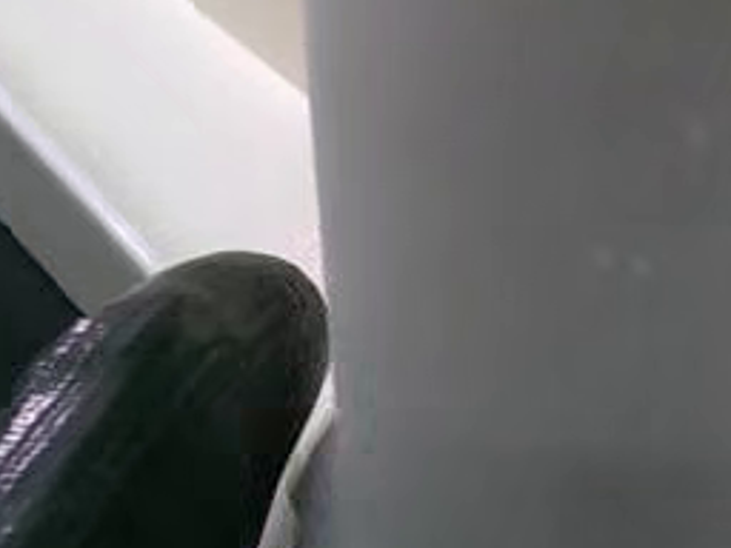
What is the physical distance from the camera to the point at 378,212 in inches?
2.77

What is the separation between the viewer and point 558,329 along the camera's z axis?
0.207 ft

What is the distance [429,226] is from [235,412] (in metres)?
0.018

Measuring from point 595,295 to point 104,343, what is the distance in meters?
0.031

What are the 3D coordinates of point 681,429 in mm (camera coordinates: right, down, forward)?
(18, 9, 66)

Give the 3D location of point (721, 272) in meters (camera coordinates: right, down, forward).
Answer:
(0.019, 0.000, 0.059)

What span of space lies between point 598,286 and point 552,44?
0.045 ft

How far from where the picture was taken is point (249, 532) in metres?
0.077

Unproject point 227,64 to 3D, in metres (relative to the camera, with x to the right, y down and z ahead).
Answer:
(-0.019, -0.030, 0.167)

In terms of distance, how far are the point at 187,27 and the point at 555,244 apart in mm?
125

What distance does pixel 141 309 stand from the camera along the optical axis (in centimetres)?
7.9

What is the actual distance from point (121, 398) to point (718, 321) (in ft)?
0.112

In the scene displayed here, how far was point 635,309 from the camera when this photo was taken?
0.061 metres

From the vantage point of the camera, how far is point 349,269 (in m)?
0.076

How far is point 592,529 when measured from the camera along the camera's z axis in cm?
7.1

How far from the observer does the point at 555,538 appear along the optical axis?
0.072m

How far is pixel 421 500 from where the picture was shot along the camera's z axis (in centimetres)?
7.6
